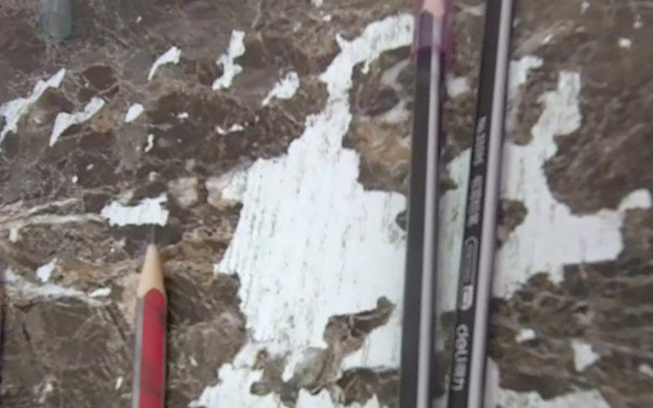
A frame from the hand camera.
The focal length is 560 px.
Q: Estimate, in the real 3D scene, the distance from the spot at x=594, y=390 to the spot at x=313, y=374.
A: My estimate is 5.8 centimetres.
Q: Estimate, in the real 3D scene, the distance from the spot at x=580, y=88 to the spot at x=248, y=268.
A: My estimate is 8.8 centimetres.
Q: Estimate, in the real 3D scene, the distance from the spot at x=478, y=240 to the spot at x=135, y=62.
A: My estimate is 13.1 centimetres.
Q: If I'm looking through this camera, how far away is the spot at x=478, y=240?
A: Maybe 11.6 centimetres.
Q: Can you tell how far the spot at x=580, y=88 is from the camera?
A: I'd say 13.0 centimetres.
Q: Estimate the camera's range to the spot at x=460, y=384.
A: I'd estimate 10.4 centimetres.
